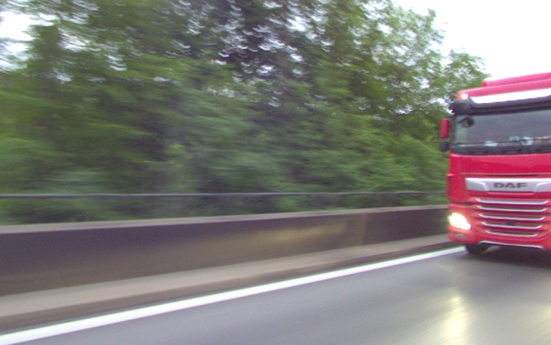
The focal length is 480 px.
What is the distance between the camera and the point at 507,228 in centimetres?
1007

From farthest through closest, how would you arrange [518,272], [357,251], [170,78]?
1. [170,78]
2. [357,251]
3. [518,272]

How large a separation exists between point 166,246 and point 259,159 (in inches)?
468

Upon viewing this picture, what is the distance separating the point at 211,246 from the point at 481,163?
5.99 metres

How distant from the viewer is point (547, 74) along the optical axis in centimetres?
1005

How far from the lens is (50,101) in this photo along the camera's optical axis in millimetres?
17156

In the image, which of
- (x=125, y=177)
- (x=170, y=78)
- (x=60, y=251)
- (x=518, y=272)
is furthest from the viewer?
(x=125, y=177)

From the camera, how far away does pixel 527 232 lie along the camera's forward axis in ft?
32.6

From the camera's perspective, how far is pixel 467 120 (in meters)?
10.6

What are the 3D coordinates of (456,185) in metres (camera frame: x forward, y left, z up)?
(10.69, -3.66, -0.27)

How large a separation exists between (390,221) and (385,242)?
55 centimetres

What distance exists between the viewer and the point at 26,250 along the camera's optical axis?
5.19m

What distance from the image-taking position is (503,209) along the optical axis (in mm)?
10113

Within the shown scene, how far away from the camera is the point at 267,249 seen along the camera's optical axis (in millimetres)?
8370

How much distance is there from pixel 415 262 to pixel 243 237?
3634 millimetres

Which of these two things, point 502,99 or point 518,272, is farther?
point 502,99

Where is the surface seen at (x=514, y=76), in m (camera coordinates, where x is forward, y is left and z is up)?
(10.42, -4.63, 1.81)

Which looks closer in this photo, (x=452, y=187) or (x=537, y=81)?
(x=537, y=81)

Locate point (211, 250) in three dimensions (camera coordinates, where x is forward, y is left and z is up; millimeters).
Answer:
(7352, 993, -1155)

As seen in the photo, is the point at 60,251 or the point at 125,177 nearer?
the point at 60,251

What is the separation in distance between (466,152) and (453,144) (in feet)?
2.01

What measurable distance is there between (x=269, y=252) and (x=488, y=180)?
15.6ft

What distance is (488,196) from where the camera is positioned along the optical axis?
1026 cm
